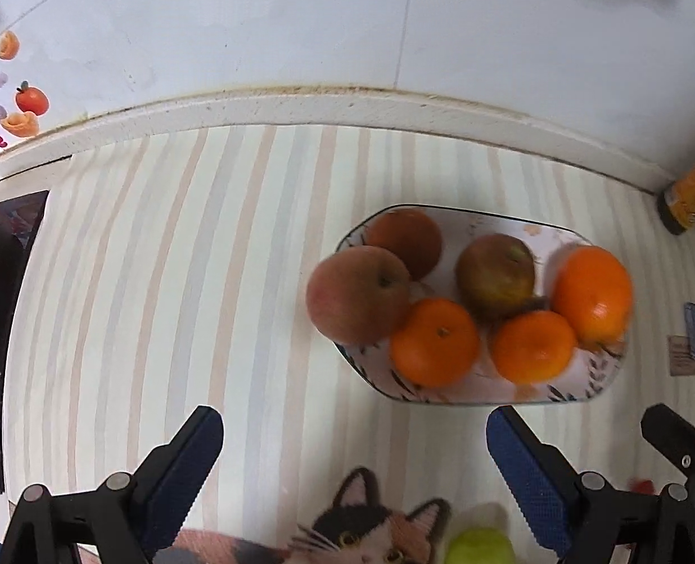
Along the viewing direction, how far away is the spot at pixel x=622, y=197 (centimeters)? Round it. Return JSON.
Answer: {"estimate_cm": 33}
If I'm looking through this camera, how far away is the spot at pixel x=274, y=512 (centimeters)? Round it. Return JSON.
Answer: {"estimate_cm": 22}
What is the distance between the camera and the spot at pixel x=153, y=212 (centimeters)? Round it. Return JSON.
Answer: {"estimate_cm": 31}
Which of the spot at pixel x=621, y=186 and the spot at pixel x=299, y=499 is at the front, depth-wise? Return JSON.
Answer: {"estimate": "spot at pixel x=299, y=499"}
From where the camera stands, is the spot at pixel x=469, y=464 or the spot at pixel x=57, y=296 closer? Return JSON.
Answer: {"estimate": "spot at pixel x=469, y=464"}
